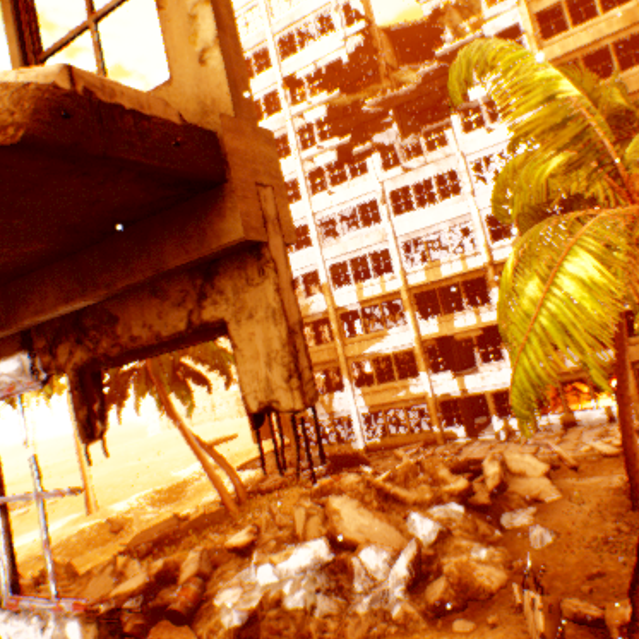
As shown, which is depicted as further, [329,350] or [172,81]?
[329,350]

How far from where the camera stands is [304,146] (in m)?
38.9

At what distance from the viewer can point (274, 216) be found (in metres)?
3.01

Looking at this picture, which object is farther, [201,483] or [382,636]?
[201,483]

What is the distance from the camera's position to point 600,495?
645 inches

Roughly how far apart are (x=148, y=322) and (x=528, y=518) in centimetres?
1522

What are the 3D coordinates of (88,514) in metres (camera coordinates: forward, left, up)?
(35.76, 13.80, -11.58)

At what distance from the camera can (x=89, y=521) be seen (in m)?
33.7

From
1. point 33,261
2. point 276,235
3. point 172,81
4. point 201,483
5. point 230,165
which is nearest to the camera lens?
point 230,165

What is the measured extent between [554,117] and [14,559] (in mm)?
6642

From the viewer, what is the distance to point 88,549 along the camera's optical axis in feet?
101

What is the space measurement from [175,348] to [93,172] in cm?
134

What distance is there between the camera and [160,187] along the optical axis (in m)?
2.67

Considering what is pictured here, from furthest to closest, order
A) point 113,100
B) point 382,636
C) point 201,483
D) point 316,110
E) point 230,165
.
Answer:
point 201,483 > point 316,110 > point 382,636 > point 230,165 > point 113,100

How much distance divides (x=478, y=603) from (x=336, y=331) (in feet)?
70.9

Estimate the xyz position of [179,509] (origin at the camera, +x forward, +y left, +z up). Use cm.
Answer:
(3523, 830, -1128)

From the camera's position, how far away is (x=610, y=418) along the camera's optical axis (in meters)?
25.3

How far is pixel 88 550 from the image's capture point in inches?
1209

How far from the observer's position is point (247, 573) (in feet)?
45.9

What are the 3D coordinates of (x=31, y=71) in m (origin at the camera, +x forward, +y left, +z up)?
(2.14, 1.10, 0.97)

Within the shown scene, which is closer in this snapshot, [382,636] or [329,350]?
[382,636]

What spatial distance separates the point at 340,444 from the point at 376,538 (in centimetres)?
1919

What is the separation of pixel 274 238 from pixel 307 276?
37413 mm
